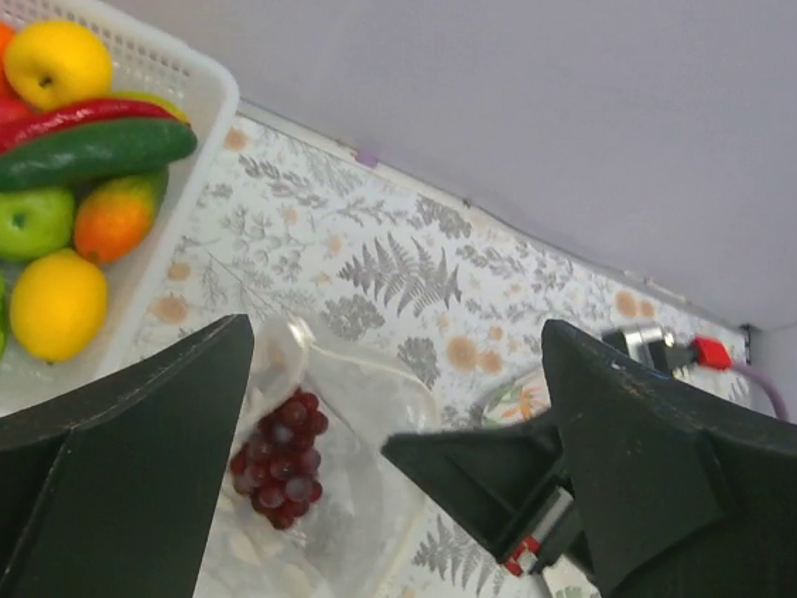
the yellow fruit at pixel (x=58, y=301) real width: 7 cm
